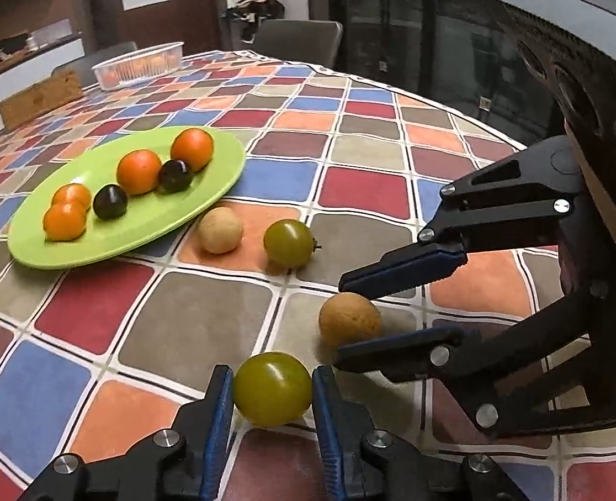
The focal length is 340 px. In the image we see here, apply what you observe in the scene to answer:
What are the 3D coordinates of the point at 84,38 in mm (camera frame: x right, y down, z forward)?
(-1238, -1307, 1383)

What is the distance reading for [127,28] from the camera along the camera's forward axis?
168.7cm

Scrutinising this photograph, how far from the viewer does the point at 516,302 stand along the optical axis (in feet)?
0.57

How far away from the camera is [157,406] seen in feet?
0.42

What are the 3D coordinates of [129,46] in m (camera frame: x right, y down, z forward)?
(-0.654, -0.824, 1.015)

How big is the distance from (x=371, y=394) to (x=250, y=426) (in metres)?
0.05

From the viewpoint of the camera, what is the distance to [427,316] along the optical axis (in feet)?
0.55

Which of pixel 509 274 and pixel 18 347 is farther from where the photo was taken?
pixel 509 274

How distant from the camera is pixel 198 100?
48.5 centimetres

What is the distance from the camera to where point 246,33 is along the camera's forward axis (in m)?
1.86

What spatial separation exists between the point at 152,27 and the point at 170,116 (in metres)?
2.09

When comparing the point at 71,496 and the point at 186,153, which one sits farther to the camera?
the point at 186,153

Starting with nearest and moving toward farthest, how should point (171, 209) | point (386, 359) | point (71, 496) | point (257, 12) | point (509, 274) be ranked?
1. point (71, 496)
2. point (386, 359)
3. point (509, 274)
4. point (171, 209)
5. point (257, 12)

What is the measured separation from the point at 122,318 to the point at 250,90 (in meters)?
0.46

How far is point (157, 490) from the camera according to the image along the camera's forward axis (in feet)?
0.17

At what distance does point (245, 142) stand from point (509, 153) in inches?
12.06

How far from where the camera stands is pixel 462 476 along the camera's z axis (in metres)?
0.06

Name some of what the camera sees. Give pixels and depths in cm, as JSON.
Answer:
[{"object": "green tomato", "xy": [272, 388], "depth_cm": 10.5}]
